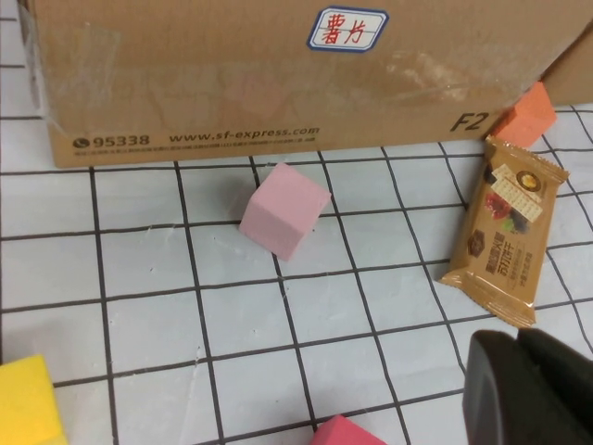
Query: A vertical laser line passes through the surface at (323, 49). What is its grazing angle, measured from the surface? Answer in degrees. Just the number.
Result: 3
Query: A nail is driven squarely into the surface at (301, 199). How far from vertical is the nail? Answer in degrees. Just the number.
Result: 0
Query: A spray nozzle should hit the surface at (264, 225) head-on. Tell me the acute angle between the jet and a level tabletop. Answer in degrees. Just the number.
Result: 0
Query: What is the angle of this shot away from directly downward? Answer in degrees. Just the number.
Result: 35
